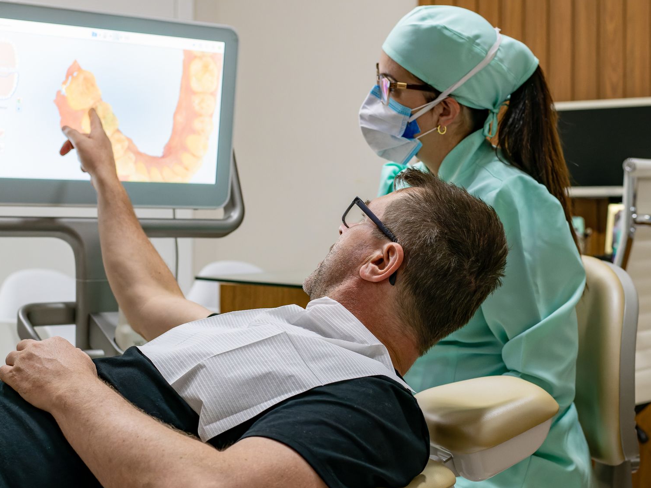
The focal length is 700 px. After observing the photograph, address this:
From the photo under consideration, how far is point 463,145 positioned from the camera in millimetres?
1424

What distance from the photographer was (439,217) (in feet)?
3.39

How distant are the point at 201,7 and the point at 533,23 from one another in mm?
1970

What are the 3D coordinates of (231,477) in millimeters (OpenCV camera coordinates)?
(-91, 227, 679)

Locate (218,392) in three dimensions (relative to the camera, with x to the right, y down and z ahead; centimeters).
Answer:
(-13, 18, 85)

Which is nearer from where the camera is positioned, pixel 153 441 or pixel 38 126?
pixel 153 441

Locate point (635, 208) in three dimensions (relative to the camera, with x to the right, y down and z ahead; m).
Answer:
(1.02, -0.12, 2.35)

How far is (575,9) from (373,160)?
129cm

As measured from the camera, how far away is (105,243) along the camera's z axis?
136cm

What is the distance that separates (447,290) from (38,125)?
870 millimetres

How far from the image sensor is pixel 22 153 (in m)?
1.34

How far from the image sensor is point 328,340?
0.93m

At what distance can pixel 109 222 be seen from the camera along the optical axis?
1.36 meters

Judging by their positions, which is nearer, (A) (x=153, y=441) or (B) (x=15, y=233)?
(A) (x=153, y=441)

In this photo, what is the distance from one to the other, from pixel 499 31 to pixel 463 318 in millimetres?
691

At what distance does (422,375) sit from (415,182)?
0.41 meters

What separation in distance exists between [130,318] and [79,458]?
554 millimetres

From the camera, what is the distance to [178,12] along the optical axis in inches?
159

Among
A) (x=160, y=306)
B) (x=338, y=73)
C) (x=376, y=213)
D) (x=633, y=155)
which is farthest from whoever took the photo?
(x=338, y=73)

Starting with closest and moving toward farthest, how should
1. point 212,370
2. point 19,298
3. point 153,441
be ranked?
point 153,441, point 212,370, point 19,298

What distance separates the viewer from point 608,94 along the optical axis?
11.7ft

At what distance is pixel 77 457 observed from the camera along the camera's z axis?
815 mm

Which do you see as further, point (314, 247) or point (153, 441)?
point (314, 247)
